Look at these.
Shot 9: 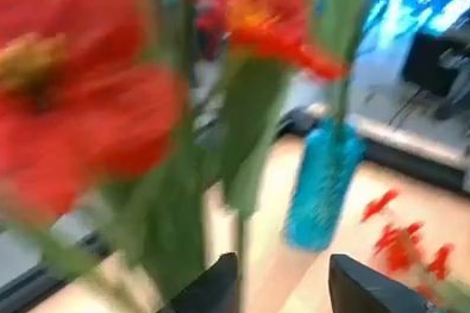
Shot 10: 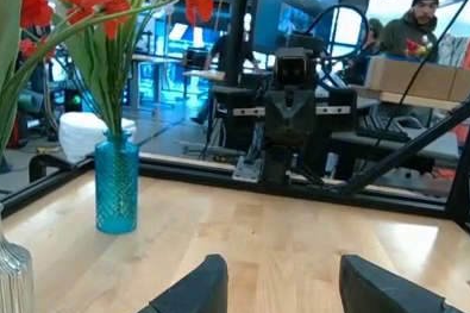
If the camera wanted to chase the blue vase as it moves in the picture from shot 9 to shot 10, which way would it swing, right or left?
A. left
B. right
A
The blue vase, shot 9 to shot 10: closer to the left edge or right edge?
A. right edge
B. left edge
B
